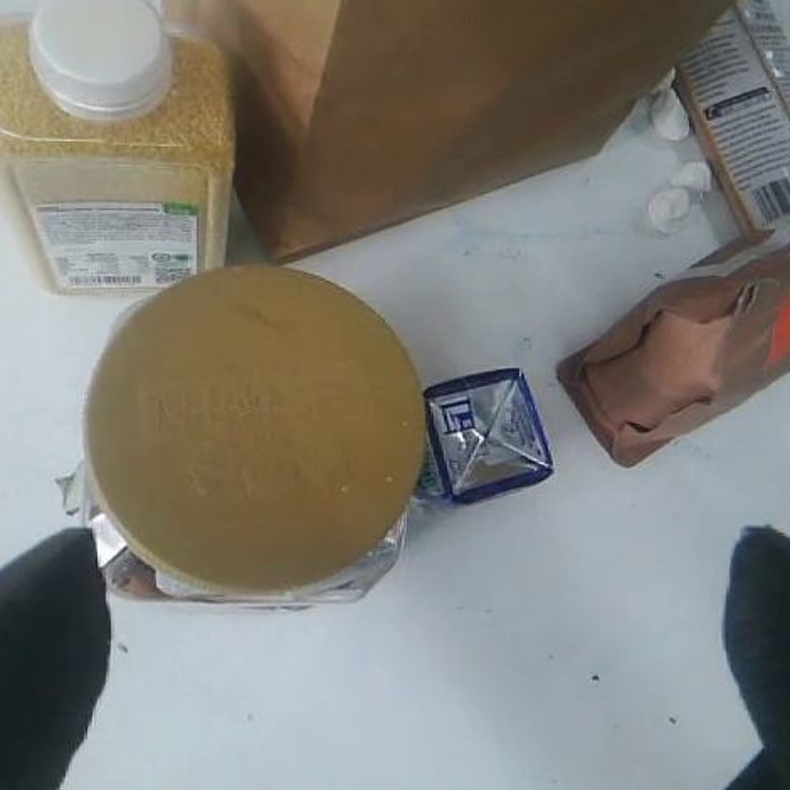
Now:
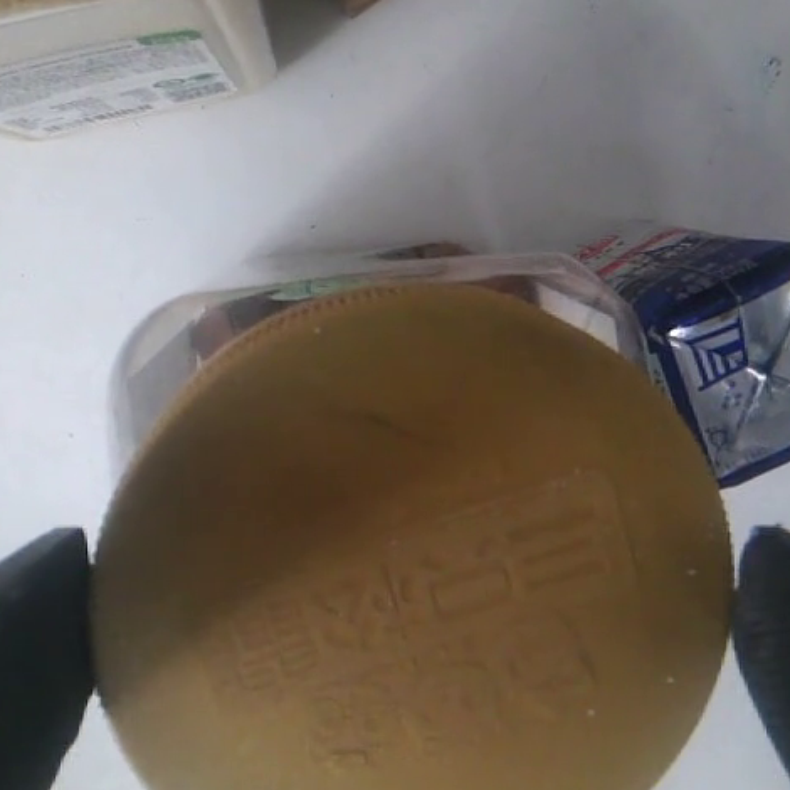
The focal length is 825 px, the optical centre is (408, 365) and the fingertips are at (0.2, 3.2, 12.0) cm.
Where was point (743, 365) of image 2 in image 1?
[471, 427]
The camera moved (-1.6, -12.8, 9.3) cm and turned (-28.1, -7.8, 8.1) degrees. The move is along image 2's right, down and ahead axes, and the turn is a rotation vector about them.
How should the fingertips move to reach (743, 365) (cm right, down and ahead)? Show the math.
In image 1: (471, 427)
Lens distortion: small
Corrected for the turn = (471, 427) rotated by (28.1, 7.8, -8.1) degrees = (577, -22)
Disparity in y = -22 - 365 = -387 px
Pixels from centre = -22 - 365 = -387 px
Depth = (focal length * move down - pixels from centre * move ahead) / disparity = (825 * (-12.8) - (-387) * 9.3) / (-387) = (-10560 - (-3599.1)) / (-387) = -6960.9 / (-387) = 18.0 cm
Right of the camera = (x - centre x) * depth / focal length = (743 - 408) * 18.0 / 825 = 7.3 cm
Down from the camera = (y - centre y) * depth / focal length = (365 - 365) * 18.0 / 825 = 0.0 cm
From the fingertips = (right, down, depth) - fingertips = (7.3, 0.0, 18.0) - (0.2, 3.2, 12.0) = (7.1, -3.2, 6.0) cm
Would closing now pinch that exact spot? no
